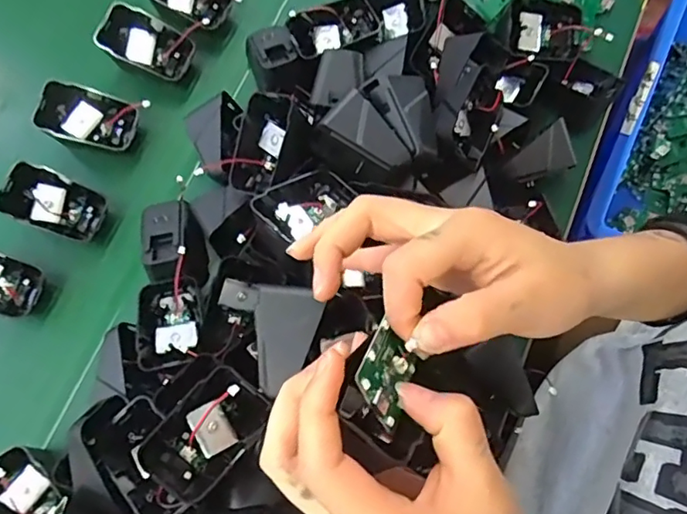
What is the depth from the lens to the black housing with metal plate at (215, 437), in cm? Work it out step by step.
Edge pixels: (249, 385), (158, 484)
Actual span parallel to the image plane ~ 7.5 cm
Span in pixels = sqrt((249 - 158)**2 + (484 - 385)**2) = 134 px
Focal length ~ 550 px
Depth = focal length * actual span / span in pixels = 550 * 7.5 / 134 = 30.8 cm
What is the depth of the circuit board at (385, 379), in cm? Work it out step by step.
Edge pixels: (383, 318), (387, 440)
Actual span parallel to the image plane ~ 5.2 cm
Span in pixels = sqrt((387 - 383)**2 + (440 - 318)**2) = 122 px
Depth = focal length * actual span / span in pixels = 550 * 5.2 / 122 = 23.4 cm
